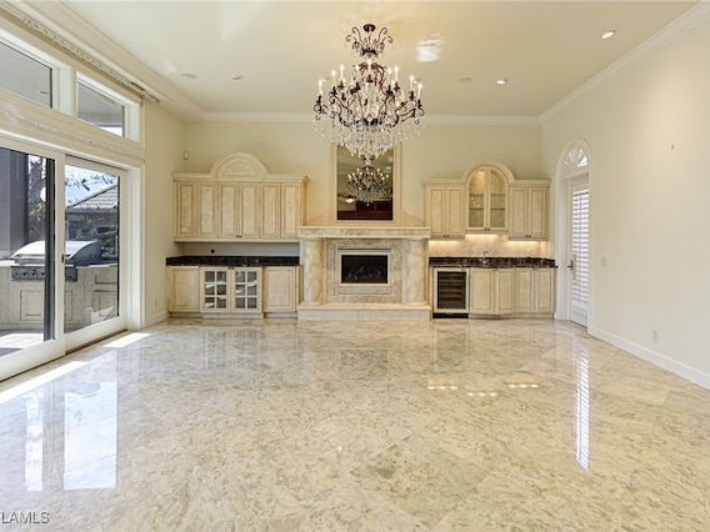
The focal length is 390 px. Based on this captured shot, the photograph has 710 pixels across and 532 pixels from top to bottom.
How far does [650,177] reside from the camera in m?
4.31

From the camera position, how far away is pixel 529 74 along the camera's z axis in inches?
205

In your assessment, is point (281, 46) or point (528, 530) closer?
point (528, 530)

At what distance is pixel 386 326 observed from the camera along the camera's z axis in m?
6.15

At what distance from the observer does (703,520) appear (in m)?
1.84

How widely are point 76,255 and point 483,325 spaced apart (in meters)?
5.74

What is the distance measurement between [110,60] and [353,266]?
173 inches

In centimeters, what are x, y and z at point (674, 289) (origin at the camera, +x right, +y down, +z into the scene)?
(329, 24, 397)

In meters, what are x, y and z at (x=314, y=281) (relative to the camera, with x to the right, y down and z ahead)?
(-0.70, 0.27, 6.77)

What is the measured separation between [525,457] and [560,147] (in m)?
5.63

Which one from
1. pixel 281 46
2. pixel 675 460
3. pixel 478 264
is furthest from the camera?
pixel 478 264

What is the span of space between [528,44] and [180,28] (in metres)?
3.77

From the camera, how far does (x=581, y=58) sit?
467 centimetres

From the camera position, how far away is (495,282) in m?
6.71

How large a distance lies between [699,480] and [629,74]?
178 inches

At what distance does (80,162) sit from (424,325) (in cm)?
513

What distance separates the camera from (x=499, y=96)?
604 centimetres

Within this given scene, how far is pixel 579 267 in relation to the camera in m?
6.08

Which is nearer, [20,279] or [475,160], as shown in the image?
[20,279]

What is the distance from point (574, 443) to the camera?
255cm

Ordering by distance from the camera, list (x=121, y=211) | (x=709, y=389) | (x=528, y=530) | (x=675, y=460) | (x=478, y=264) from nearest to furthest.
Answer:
(x=528, y=530)
(x=675, y=460)
(x=709, y=389)
(x=121, y=211)
(x=478, y=264)

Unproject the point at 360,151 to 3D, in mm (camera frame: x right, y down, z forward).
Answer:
(73, -1413, 4848)
